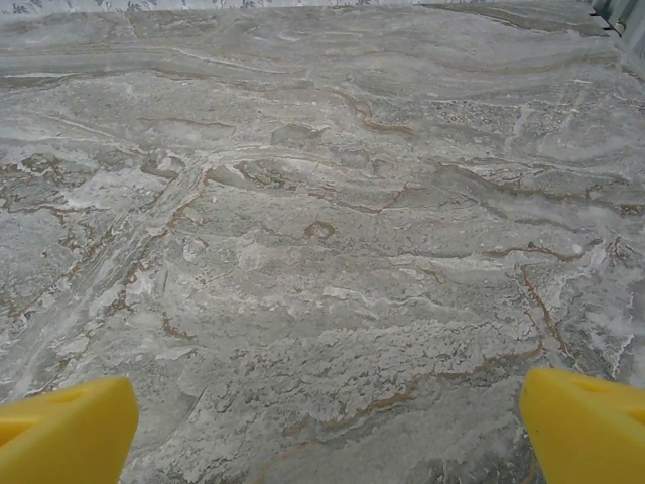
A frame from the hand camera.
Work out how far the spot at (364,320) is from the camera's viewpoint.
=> Looks like 16.8 centimetres.
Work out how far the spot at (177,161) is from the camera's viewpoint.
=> Looks like 23.2 centimetres.
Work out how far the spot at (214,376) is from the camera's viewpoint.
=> Looks like 15.4 centimetres.
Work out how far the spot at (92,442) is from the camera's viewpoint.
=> Looks like 7.8 centimetres.
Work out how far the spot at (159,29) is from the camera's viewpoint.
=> Looks like 33.6 centimetres.
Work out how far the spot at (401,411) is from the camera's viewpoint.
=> Looks like 14.5 centimetres.
